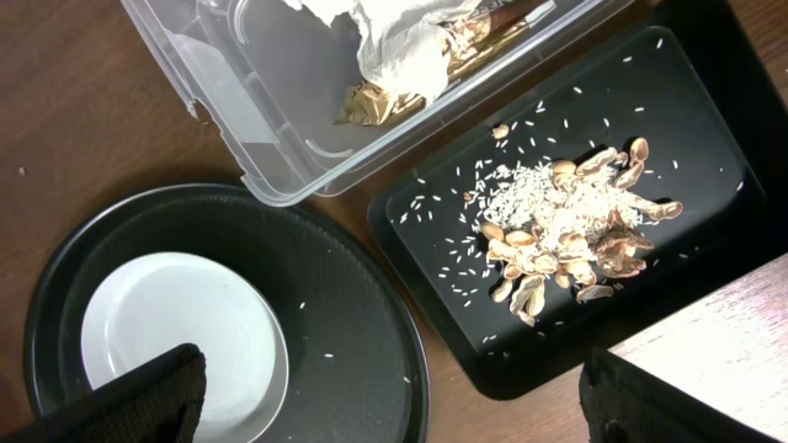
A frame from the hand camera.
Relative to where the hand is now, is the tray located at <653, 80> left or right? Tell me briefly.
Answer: Confirmed: right.
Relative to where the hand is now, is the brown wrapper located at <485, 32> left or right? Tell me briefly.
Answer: Confirmed: right.
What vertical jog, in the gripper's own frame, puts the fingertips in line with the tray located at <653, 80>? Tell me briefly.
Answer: Estimate: 4.4 centimetres up.
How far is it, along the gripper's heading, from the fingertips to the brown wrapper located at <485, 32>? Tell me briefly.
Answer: 23.2 centimetres more.
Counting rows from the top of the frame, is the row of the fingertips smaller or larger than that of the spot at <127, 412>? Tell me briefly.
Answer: The row number is smaller for the fingertips.
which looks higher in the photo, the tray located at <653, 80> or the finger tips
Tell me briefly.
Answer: The tray located at <653, 80> is higher in the photo.
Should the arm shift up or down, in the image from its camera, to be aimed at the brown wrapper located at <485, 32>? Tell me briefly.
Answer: Up, in its own frame.
